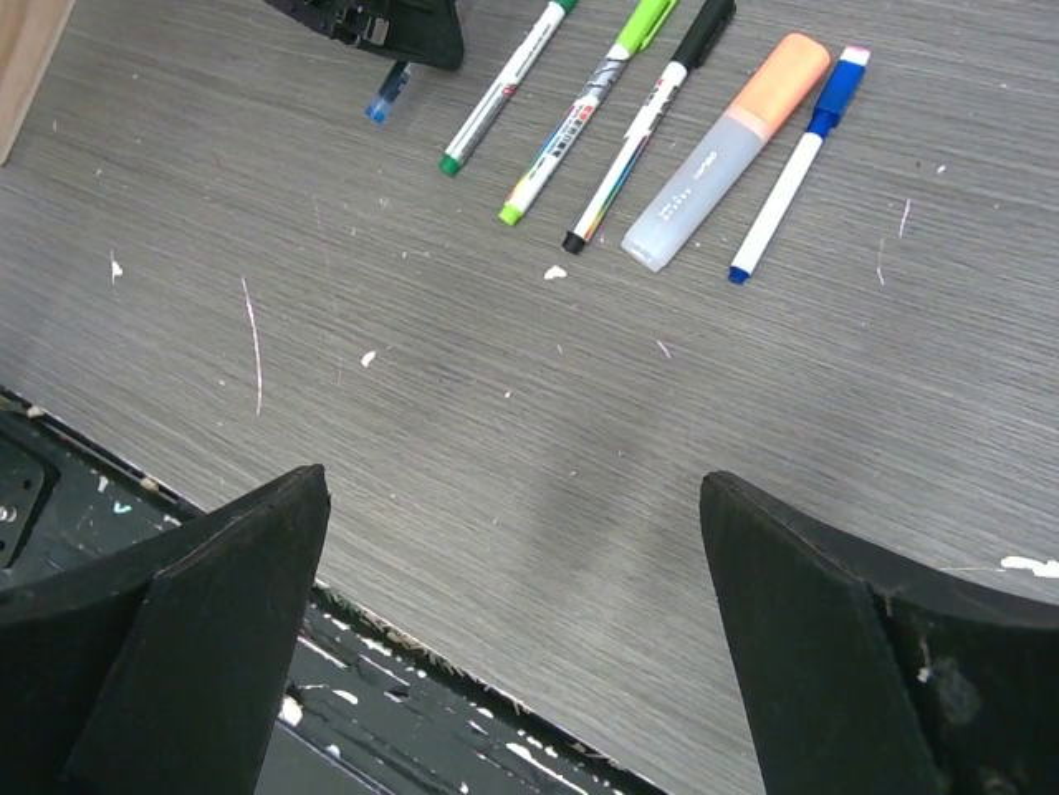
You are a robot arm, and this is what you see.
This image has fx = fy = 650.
Taking max over x of the image's centre point and the short translucent plastic pen cap located at 800,58, which would be picked, the centre or the object? Format: JSON
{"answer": "the object"}

Suppose the short translucent plastic pen cap located at 800,58 gets flicked horizontally so it crosses the whole picture before leaving. Does it go right or left? Format: JSON
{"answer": "left"}

